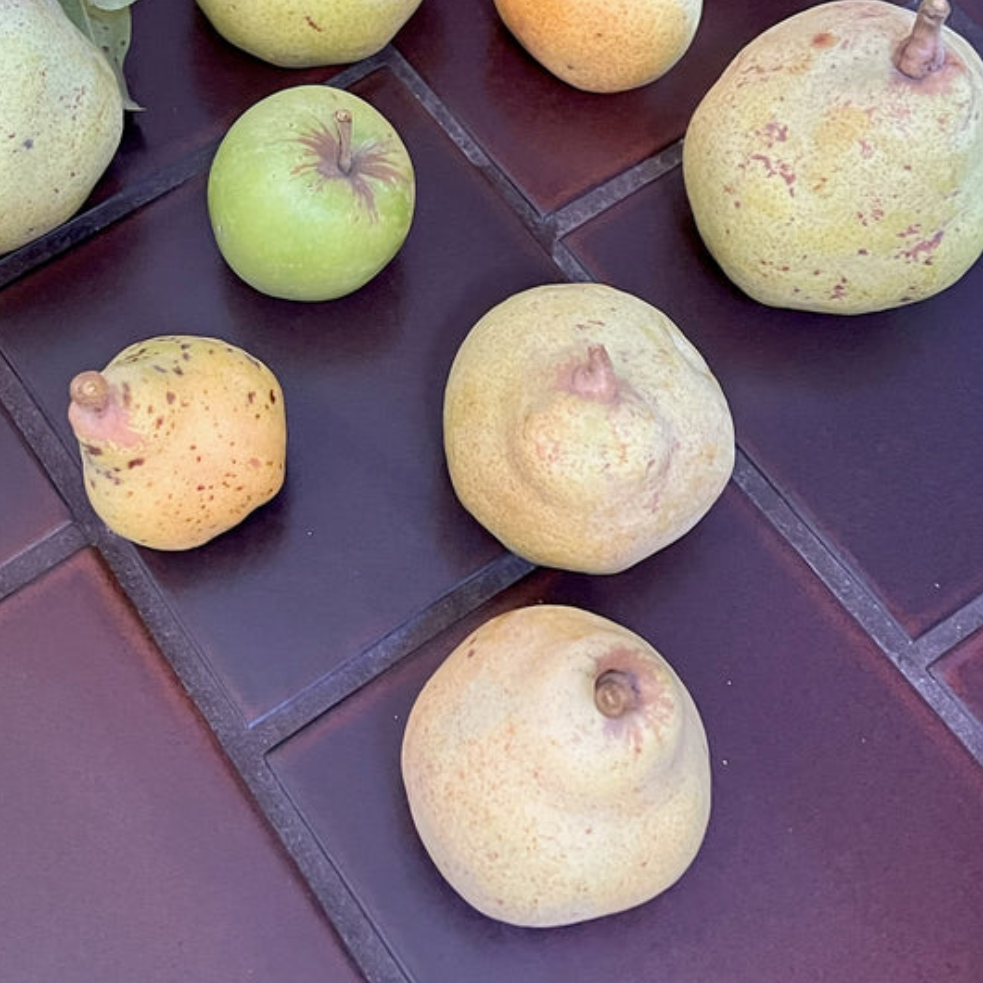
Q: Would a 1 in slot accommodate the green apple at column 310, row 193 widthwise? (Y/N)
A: N
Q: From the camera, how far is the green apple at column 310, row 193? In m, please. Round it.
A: 0.66 m
